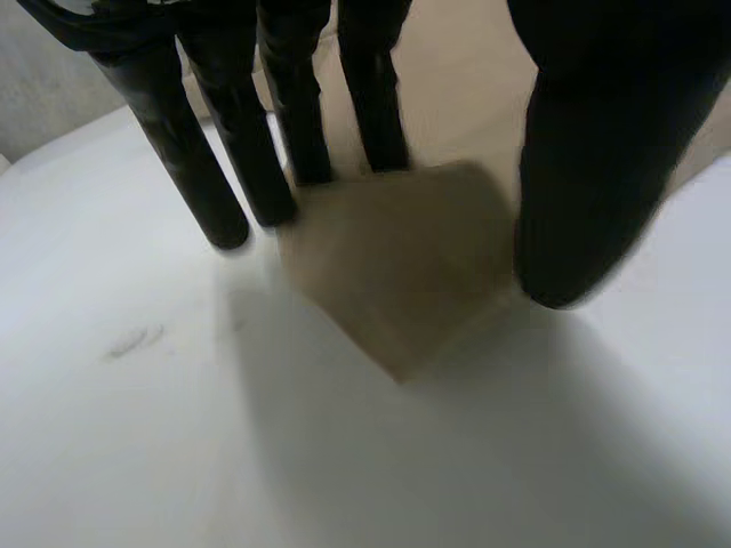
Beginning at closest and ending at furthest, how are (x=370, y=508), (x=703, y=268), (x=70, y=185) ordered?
(x=370, y=508)
(x=703, y=268)
(x=70, y=185)

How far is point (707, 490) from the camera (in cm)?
9.0

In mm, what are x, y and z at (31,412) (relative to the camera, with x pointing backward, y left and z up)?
(-175, 132, -53)

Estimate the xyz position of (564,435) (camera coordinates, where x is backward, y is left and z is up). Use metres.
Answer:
(-0.104, -0.046, -0.037)

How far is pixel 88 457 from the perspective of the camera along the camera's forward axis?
0.481ft

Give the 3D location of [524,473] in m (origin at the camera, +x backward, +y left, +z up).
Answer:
(-0.101, -0.036, -0.044)

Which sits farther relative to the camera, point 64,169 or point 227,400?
point 64,169

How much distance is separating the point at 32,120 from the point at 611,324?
2.483 ft

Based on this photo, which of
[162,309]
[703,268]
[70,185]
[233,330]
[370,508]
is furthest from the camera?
[70,185]

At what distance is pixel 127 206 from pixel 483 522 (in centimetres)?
31.0

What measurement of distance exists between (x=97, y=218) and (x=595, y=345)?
328 mm

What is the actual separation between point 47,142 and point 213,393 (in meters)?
0.667

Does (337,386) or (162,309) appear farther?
(162,309)

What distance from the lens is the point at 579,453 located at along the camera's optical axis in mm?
100

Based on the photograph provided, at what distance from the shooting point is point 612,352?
0.382ft

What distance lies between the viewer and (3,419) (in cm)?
17.7

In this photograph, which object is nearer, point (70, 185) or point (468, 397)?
point (468, 397)

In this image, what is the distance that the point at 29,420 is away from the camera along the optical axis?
0.562 ft

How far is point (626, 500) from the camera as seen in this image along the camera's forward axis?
0.092 metres

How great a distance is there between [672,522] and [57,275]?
1.009ft

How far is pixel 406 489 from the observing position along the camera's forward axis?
0.106 meters

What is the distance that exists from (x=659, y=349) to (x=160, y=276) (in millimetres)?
207

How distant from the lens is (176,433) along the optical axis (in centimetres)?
14.2
